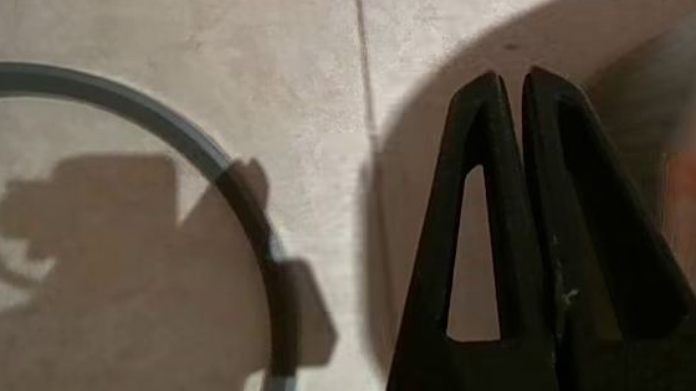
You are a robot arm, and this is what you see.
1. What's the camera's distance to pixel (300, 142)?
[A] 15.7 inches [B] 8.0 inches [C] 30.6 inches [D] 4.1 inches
[A]
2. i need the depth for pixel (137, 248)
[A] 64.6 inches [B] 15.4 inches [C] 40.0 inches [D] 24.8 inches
[B]
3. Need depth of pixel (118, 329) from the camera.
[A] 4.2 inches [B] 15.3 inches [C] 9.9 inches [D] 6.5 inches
[B]
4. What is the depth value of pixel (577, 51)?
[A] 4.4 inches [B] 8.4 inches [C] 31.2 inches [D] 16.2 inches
[D]
